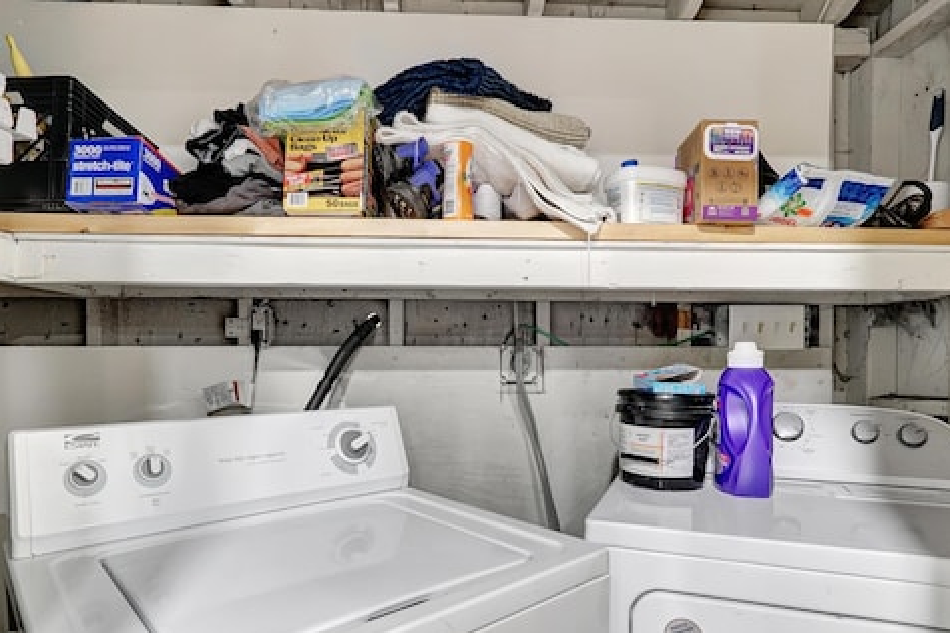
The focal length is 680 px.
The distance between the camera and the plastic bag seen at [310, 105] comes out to 118.0 cm.
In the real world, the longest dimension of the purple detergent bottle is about 25.6 cm.
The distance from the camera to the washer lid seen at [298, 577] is 86.8 cm.
